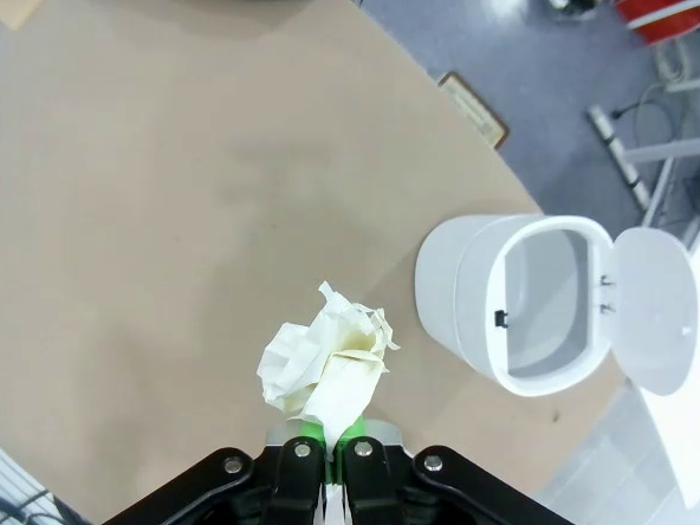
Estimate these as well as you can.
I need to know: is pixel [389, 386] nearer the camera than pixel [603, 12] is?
Yes.

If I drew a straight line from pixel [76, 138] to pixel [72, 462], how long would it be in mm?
326mm.

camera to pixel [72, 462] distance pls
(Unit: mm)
348mm.

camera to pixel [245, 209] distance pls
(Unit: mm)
362mm.

